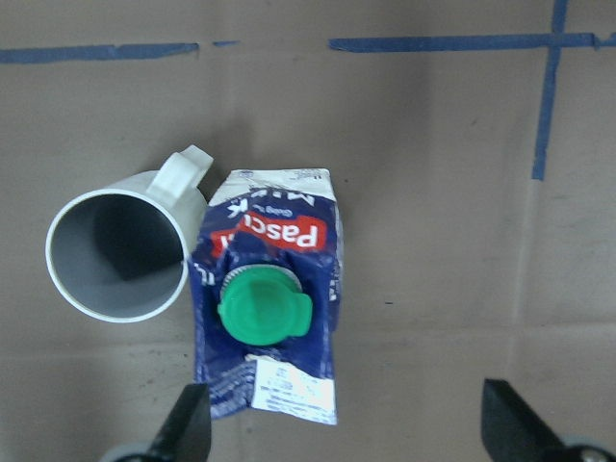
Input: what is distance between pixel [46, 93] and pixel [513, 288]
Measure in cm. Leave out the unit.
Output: 39.4
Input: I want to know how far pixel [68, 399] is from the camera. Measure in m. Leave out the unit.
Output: 0.393
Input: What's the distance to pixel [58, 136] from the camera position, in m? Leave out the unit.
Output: 0.325
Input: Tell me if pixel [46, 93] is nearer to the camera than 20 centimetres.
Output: No
